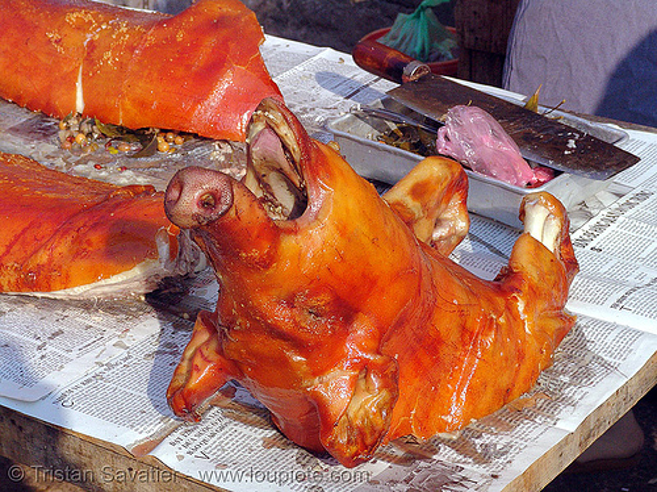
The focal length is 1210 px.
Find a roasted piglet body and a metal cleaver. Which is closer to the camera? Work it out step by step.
Roasted piglet body: pixel (359, 297), depth: about 93.2 cm
Metal cleaver: pixel (507, 113), depth: about 140.3 cm
Compare the depths: 93.2 < 140.3
Closer to the camera: roasted piglet body
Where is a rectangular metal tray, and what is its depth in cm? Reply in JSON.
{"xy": [480, 184], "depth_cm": 128.8}
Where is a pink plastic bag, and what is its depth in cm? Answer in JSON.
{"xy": [486, 147], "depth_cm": 129.4}
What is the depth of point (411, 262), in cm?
96.7
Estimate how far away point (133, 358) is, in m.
1.126
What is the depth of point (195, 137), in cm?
149.6
